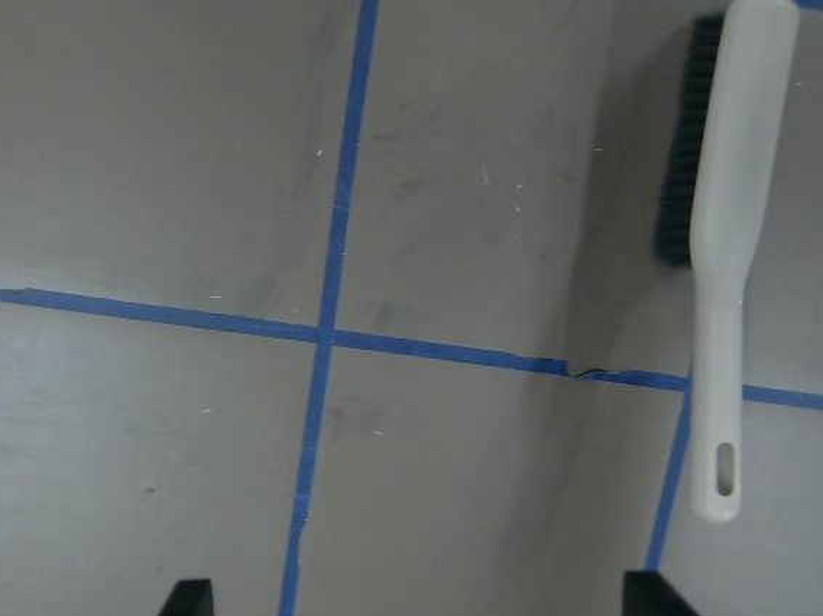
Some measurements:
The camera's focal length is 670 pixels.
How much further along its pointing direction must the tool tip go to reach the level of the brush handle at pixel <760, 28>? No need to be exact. Approx. 20 cm
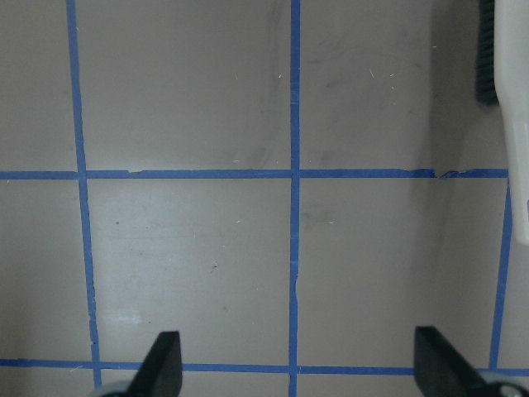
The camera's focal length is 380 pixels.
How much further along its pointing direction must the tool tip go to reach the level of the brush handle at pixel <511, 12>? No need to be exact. Approx. 21 cm
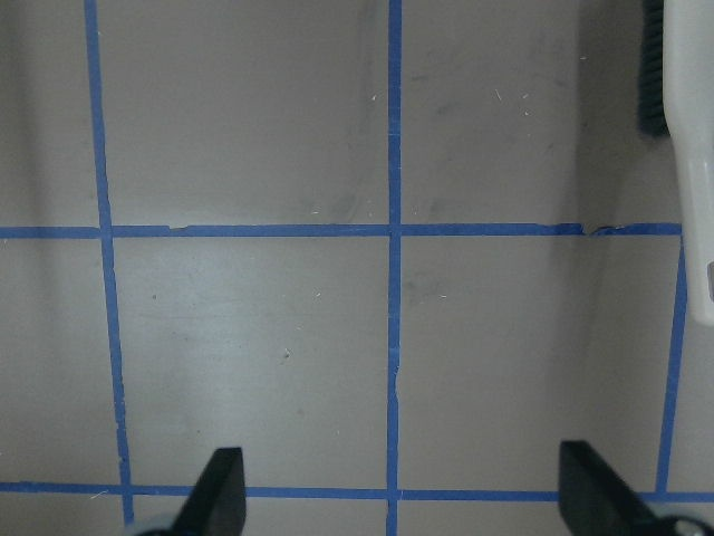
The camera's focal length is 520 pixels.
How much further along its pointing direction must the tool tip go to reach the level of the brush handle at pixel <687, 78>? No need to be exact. Approx. 21 cm
